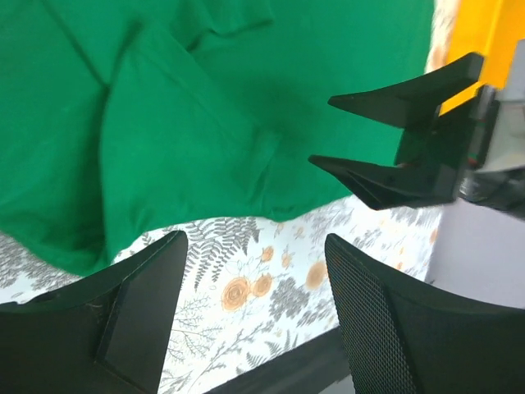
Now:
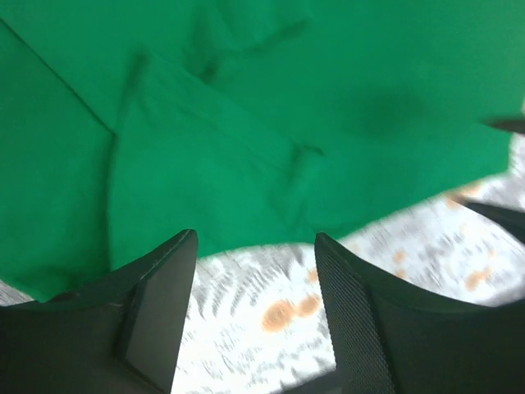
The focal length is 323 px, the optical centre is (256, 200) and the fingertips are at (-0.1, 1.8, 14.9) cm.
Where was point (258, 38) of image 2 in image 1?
[233, 26]
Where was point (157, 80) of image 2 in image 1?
[150, 43]
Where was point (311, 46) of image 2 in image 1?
[269, 44]
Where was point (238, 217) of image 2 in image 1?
[207, 187]
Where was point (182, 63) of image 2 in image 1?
[171, 34]
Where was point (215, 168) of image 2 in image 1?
[190, 135]
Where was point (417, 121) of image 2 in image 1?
[344, 123]
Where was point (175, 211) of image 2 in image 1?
[154, 172]
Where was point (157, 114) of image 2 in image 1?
[147, 75]
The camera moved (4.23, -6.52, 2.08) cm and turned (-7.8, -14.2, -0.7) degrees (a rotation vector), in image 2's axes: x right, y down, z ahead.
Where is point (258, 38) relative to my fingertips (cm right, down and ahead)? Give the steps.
Same point in image 1: (233, 26)
Lens distortion: small
Corrected for the turn = (233, 26) rotated by (7.8, 14.2, 0.7) degrees = (318, -39)
Shift in y = -39 - 38 = -77 px
Pixels from centre = -39 - 200 = -239 px
Depth = (focal length * move down - pixels from centre * move ahead) / shift = (323 * (-6.52) - (-239) * 2.08) / (-77) = (-2105.96 - (-497.12)) / (-77) = -1608.84 / (-77) = 20.9 cm
Right of the camera = (x - centre x) * depth / focal length = (258 - 256) * 20.9 / 323 = 0.1 cm
Down from the camera = (y - centre y) * depth / focal length = (38 - 200) * 20.9 / 323 = -10.5 cm
From the fingertips = (right, down, depth) - fingertips = (0.1, -10.5, 20.9) - (-0.1, 1.8, 14.9) = (0.2, -12.3, 6.0) cm
Between the fingers? no
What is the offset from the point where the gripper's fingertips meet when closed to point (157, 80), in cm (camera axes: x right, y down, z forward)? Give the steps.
Same point in image 1: (150, 43)
Lens distortion: small
Corrected for the turn = (150, 43) rotated by (7.8, 14.2, 0.7) degrees = (231, -7)
Shift in y = -7 - 80 = -87 px
Pixels from centre = -7 - 200 = -207 px
Depth = (focal length * move down - pixels from centre * move ahead) / shift = (323 * (-6.52) - (-207) * 2.08) / (-87) = (-2105.96 - (-430.56)) / (-87) = -1675.4 / (-87) = 19.3 cm
Right of the camera = (x - centre x) * depth / focal length = (157 - 256) * 19.3 / 323 = -5.9 cm
Down from the camera = (y - centre y) * depth / focal length = (80 - 200) * 19.3 / 323 = -7.2 cm
From the fingertips = (right, down, depth) - fingertips = (-5.9, -7.2, 19.3) - (-0.1, 1.8, 14.9) = (-5.8, -9.0, 4.4) cm
Between the fingers? no
